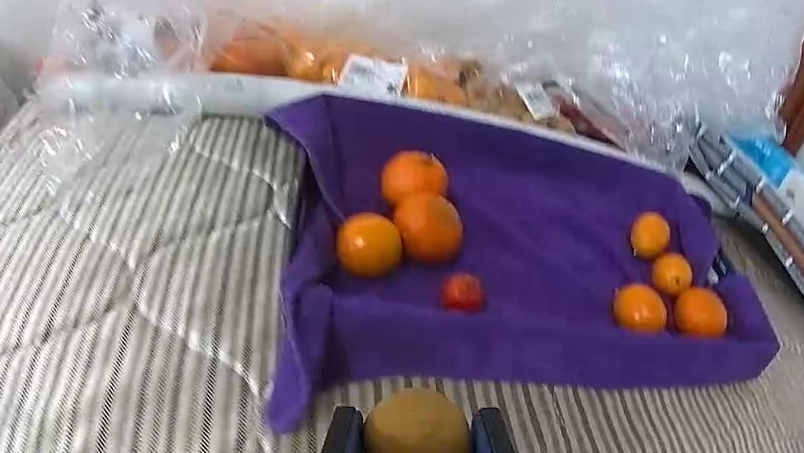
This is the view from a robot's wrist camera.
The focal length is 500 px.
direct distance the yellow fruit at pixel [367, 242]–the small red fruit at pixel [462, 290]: 6 centimeters
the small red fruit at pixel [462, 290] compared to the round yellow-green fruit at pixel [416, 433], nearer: the round yellow-green fruit
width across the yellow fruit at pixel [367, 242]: 3 centimeters
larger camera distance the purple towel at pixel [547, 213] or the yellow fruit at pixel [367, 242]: the purple towel
